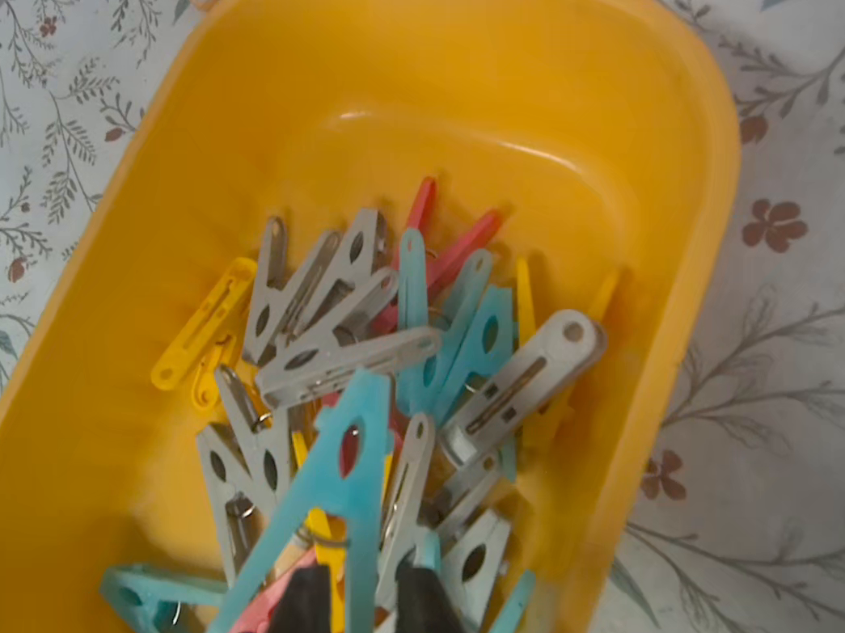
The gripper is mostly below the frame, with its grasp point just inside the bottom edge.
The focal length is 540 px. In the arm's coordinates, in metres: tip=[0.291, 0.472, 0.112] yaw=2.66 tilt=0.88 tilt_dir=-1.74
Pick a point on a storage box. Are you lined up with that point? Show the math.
Storage box: pixel (430, 96)
Going straight down, the gripper lands at: (363, 604)
Error right in the image ≈ 0.003 m
Error up in the image ≈ 0.150 m
Image right, in the arm's axes = (cos(yaw), sin(yaw)) = (cos(2.66), sin(2.66)) = (-0.886, 0.463)
Image up, in the arm's axes = (-sin(yaw), cos(yaw)) = (-0.463, -0.886)
Move = error right × image right + error up × image up = 0.003 × (-0.886, 0.463) + 0.150 × (-0.463, -0.886) = (-0.072, -0.132) m
Goal = tip + move = (0.291, 0.472) + (-0.072, -0.132) = (0.219, 0.340) m
Distance to move = √((-0.072)² + (-0.132)²) = 0.150 m
Lined up (within 0.02 m)? 0.150 ≥ 0.02, so no
